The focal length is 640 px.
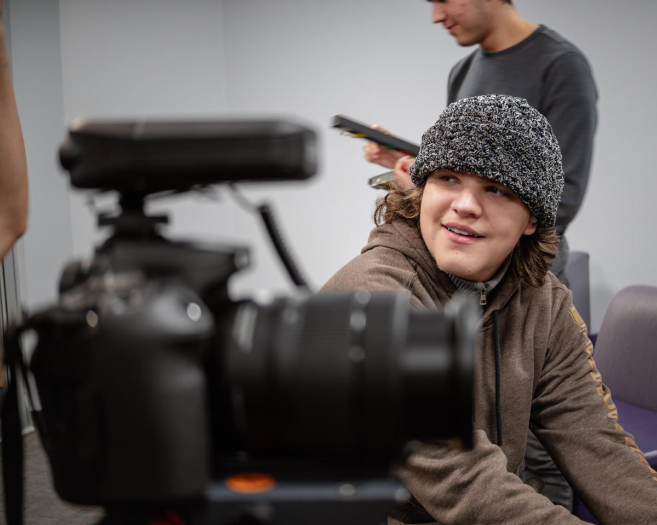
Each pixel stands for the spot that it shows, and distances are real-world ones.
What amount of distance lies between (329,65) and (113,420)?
2.87 meters

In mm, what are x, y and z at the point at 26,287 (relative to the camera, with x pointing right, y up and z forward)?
(-1244, -105, 2627)

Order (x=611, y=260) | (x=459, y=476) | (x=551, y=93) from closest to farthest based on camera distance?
(x=459, y=476), (x=551, y=93), (x=611, y=260)

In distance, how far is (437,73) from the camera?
280 centimetres

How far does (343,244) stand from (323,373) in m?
2.77

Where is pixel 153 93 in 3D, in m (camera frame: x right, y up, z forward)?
(-0.87, 0.83, 3.16)

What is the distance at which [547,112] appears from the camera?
1404mm

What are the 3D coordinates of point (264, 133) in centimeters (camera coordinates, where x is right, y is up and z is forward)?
(-5, 9, 46)

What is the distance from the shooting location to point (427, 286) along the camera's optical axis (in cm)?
98

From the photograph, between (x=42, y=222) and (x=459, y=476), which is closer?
(x=459, y=476)

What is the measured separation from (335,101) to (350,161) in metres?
0.30

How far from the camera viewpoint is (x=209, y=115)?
336cm

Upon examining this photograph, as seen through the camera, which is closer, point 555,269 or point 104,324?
point 104,324

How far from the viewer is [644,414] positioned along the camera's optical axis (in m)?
1.81

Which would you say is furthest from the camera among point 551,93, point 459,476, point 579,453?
point 551,93

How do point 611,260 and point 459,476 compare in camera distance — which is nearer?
point 459,476

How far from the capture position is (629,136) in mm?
2420

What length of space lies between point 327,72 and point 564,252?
6.44 feet

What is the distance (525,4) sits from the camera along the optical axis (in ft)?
8.22

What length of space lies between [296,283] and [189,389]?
0.25 metres

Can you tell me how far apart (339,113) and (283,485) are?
2.79 meters

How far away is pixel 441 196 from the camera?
970mm

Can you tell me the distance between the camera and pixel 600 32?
240 centimetres
